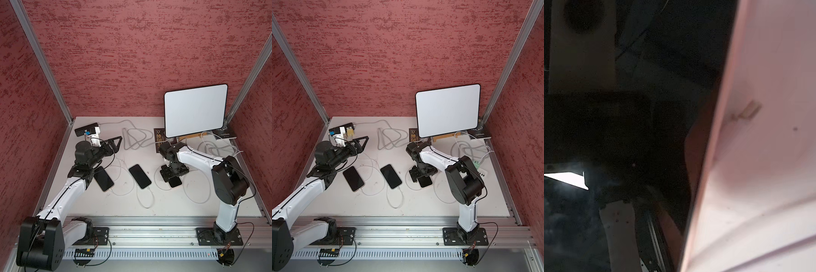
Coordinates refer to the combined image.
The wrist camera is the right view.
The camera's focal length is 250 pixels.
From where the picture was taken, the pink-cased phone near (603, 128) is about 0.083 meters away.
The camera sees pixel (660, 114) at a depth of 0.089 meters.
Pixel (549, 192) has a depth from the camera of 0.085 meters.
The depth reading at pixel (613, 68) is 0.077 meters.
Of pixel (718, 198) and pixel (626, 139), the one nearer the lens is pixel (626, 139).
